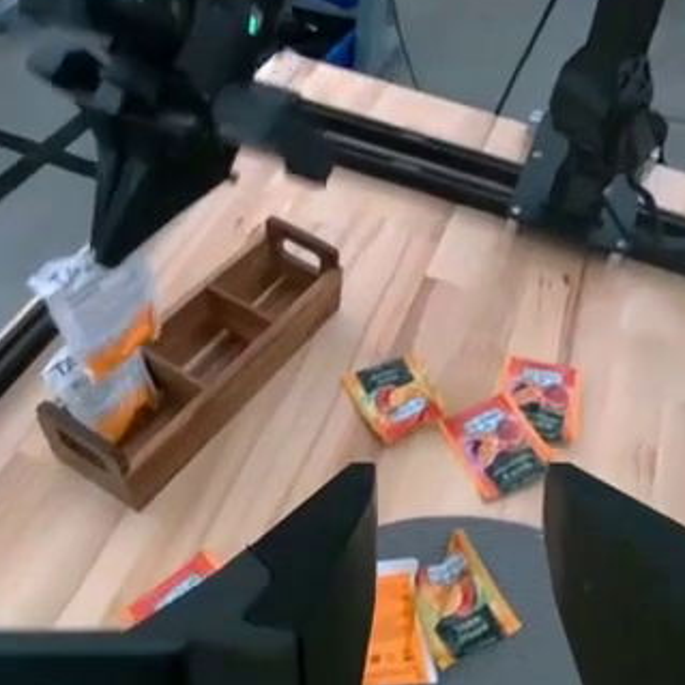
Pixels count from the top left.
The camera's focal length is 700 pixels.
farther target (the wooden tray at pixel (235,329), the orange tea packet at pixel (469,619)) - the wooden tray
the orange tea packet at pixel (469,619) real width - 56 mm
